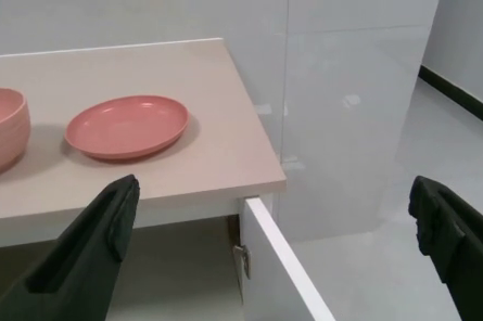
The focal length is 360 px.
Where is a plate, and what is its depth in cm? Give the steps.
Pixel: (127, 128)
Edge pixels: (67, 127), (186, 127)
Apparent size = 186 − 67 = 119 px
Physical size ≈ 16.6 cm
Depth = focal length × physical size / apparent size = 360 × 16.6 / 119 = 50.2 cm
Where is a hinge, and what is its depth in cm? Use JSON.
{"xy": [240, 249], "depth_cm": 50.5}
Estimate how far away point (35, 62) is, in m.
0.78
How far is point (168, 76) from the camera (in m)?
0.68
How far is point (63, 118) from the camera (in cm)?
55.4
